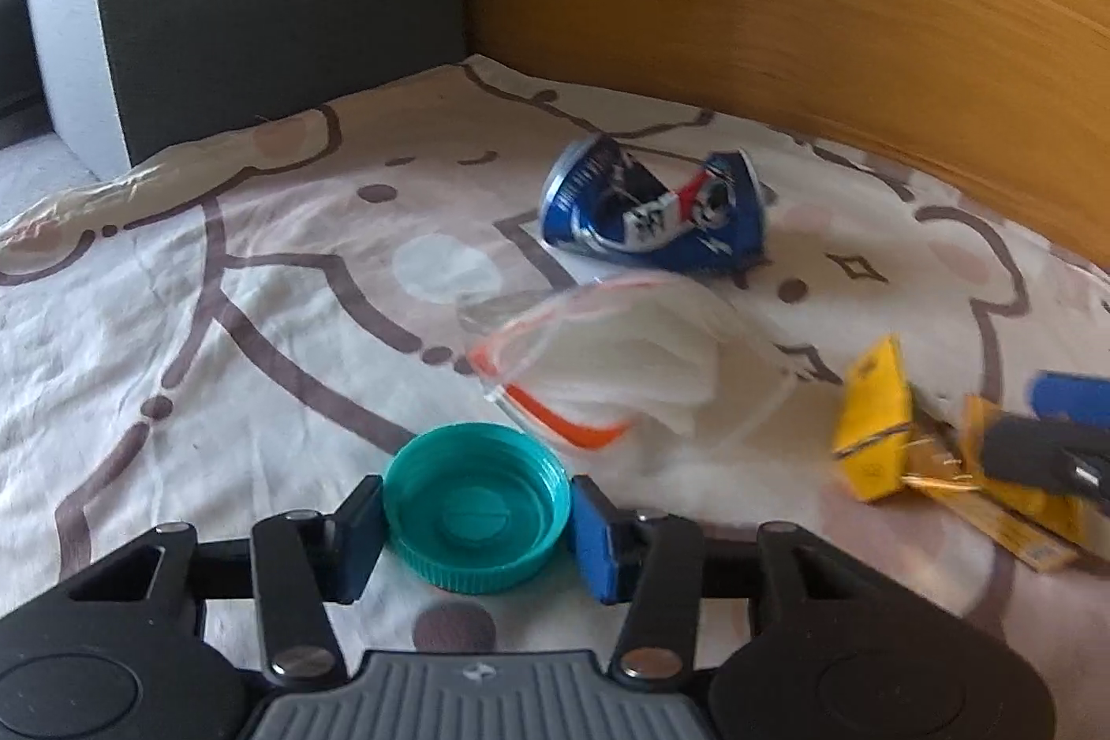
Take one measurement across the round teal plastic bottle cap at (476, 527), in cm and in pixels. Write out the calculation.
Physical size ~ 4.6 cm
Edge pixels: (476, 422), (476, 595)
Apparent size = 595 - 422 = 173 px
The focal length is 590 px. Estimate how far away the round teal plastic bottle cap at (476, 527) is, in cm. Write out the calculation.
Distance = focal length * physical size / apparent size = 590 * 4.6 / 173 = 15.7 cm
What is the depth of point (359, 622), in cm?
13.7
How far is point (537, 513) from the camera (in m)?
0.148
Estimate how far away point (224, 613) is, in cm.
13.3
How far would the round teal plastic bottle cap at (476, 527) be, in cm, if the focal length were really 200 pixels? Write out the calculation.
Distance = focal length * physical size / apparent size = 200 * 4.6 / 173 = 5.3 cm
